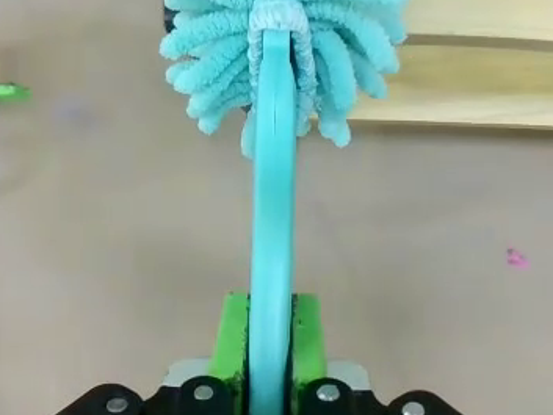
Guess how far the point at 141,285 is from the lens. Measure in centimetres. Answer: about 57.9 centimetres
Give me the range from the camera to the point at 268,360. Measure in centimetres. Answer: about 11.9 centimetres
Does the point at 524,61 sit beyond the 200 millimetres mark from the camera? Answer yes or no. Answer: yes
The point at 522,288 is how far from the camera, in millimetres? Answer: about 527 millimetres
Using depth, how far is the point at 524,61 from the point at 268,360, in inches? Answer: about 13.5 inches
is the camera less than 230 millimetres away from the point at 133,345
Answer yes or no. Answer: no
